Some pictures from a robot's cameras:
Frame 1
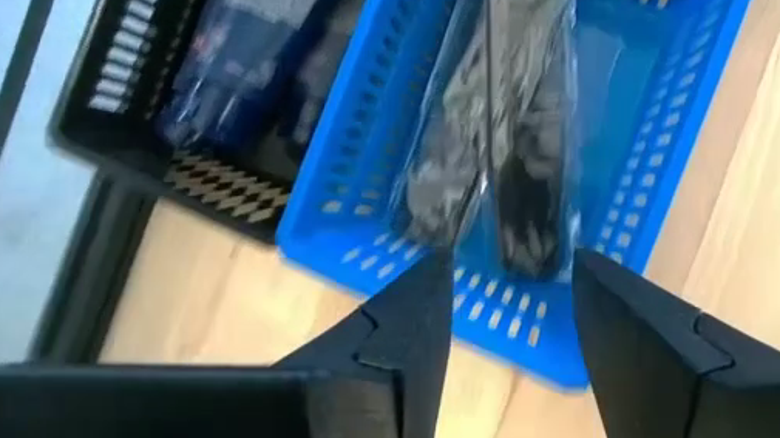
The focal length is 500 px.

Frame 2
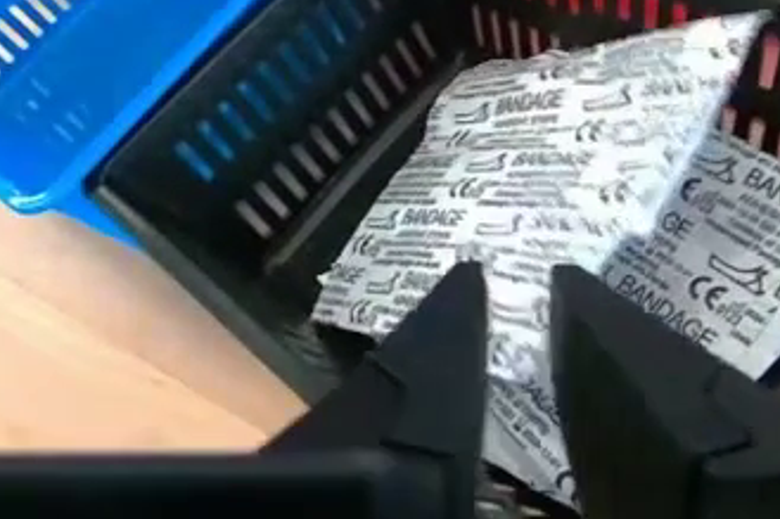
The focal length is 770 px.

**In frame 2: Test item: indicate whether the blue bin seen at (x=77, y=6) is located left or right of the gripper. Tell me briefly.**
The answer is left.

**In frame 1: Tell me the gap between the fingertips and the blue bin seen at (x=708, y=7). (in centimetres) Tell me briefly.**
approx 11.8 centimeters

